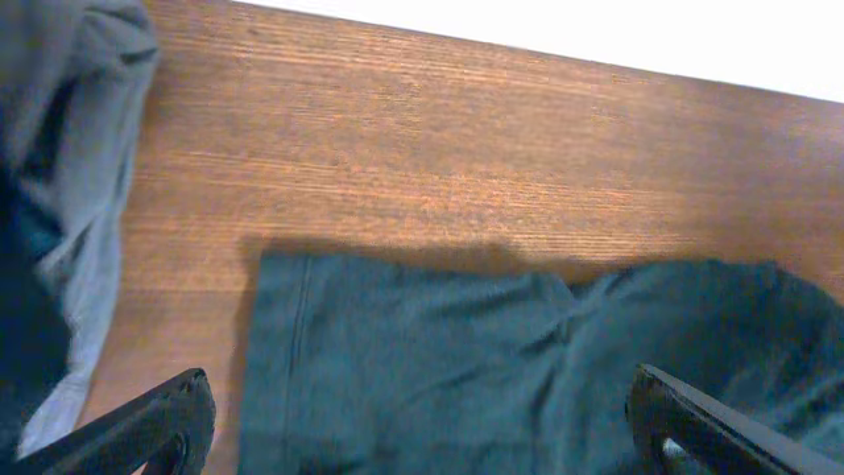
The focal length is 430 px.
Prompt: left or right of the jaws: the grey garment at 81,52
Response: left

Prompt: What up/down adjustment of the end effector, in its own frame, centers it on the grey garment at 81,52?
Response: 0.065 meters up

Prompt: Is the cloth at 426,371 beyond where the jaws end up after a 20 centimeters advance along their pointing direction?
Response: no

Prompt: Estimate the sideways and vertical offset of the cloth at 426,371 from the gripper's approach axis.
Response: 0.002 meters right, 0.088 meters down

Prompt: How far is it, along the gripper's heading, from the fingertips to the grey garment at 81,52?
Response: roughly 0.111 meters

